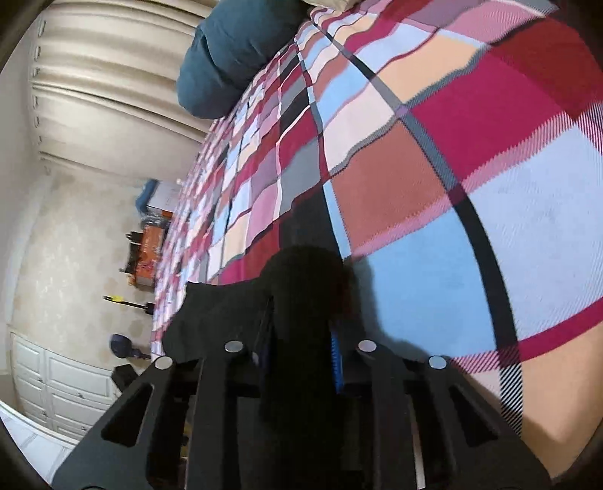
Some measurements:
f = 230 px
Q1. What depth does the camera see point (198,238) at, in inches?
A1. Approx. 18.7 inches.

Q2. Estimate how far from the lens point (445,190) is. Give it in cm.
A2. Approx. 7.4 centimeters.

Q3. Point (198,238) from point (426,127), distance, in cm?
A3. Approx. 48.4 centimeters.

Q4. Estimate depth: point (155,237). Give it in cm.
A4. Approx. 187.7 centimeters.

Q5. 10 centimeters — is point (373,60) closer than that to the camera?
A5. No.

